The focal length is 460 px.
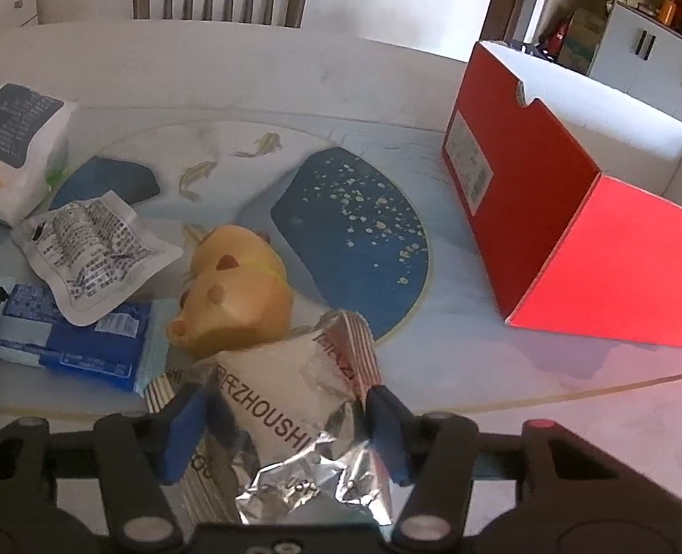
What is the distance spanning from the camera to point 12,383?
0.167m

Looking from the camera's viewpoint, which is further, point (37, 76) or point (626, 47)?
point (626, 47)

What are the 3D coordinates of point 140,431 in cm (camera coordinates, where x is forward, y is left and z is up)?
(9.0, 4.2, -3.3)

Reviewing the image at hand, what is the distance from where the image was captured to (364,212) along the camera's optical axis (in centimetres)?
31.1

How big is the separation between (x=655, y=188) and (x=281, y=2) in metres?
1.023

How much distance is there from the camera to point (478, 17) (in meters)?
1.224

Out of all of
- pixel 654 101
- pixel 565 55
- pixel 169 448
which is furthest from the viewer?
pixel 565 55

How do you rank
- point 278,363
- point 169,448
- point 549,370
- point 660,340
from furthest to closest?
point 660,340 > point 549,370 > point 278,363 > point 169,448

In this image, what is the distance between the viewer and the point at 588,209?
202 mm

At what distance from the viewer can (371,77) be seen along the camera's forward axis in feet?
1.674

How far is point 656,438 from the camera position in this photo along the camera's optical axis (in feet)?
0.738

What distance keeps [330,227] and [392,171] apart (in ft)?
0.316

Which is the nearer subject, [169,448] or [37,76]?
[169,448]

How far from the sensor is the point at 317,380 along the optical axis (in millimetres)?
139

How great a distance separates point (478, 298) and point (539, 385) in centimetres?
6.5

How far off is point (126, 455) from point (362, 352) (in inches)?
3.74

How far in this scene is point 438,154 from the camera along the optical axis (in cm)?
40.1

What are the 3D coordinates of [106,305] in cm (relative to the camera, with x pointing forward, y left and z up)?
(19.2, 10.4, -1.2)

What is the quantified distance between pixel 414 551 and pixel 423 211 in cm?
29.0

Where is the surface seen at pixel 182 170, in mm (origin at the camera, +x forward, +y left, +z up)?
(305, 108, 74)

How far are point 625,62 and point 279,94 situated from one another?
236.3 cm

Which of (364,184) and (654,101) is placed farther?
(654,101)

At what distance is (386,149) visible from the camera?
384mm
